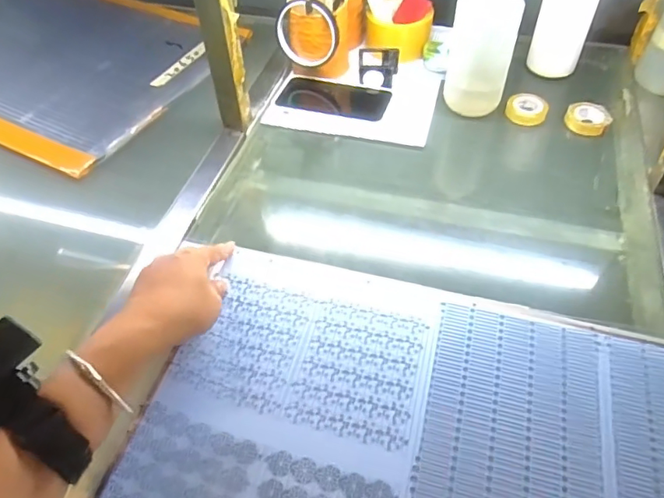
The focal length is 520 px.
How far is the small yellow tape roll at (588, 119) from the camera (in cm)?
64.2
